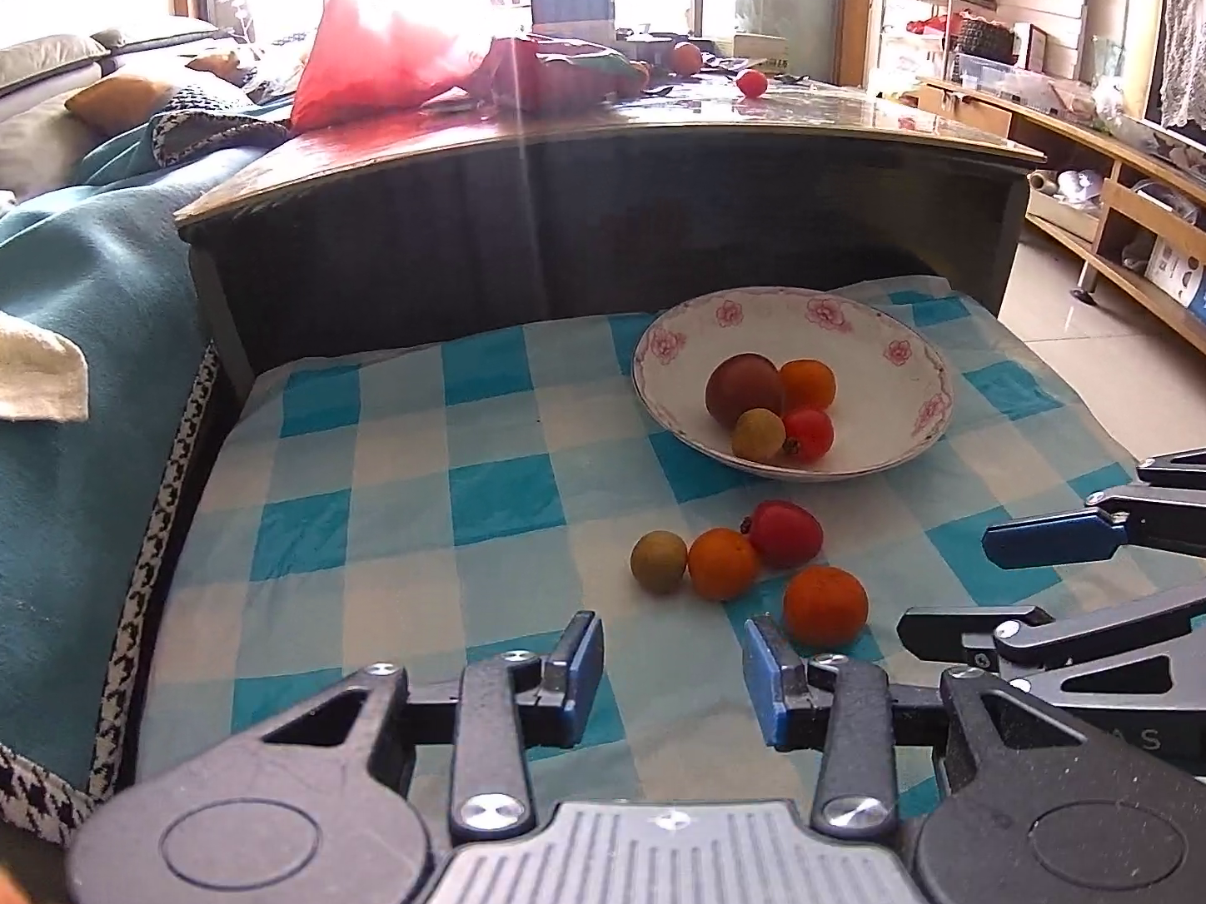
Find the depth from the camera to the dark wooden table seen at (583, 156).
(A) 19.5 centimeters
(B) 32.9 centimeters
B
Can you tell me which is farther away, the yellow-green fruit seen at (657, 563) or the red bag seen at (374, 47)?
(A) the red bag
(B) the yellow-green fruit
A
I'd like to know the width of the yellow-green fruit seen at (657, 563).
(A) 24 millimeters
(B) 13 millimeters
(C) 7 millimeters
A
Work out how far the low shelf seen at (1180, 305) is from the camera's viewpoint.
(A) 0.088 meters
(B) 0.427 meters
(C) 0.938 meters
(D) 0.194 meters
C
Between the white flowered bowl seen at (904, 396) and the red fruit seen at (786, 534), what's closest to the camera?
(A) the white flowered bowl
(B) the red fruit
B
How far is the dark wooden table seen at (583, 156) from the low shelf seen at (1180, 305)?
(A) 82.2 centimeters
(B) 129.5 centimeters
B
